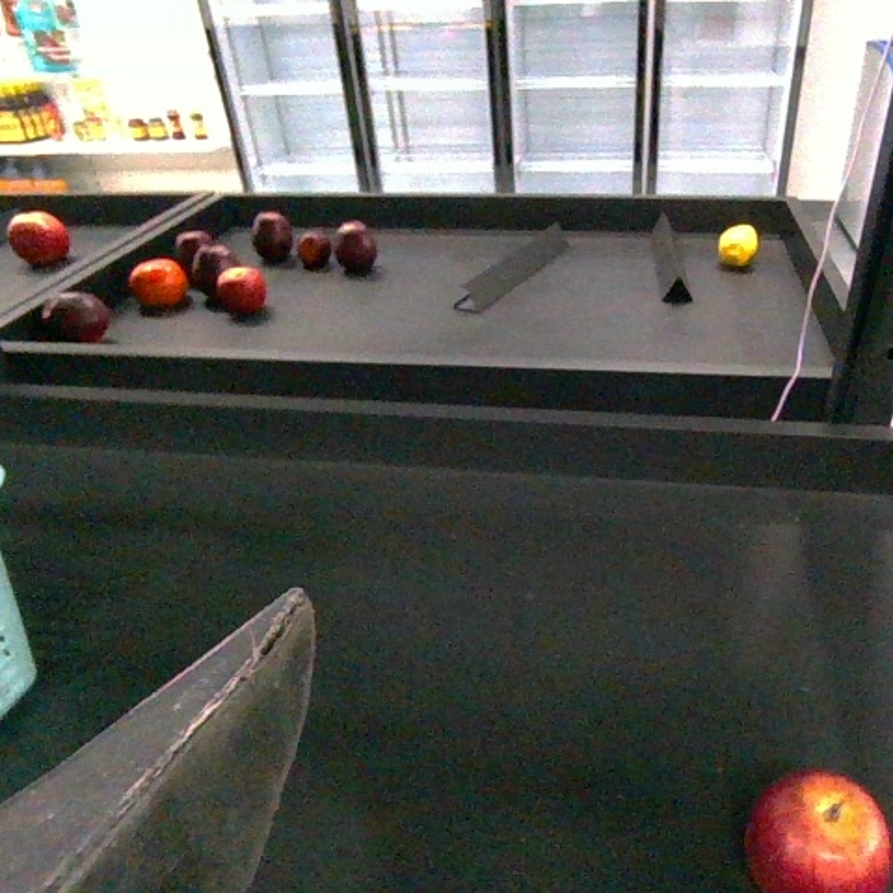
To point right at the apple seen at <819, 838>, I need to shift 5 in to the right and 13 in down.
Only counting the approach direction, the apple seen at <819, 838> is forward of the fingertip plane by 7 in.
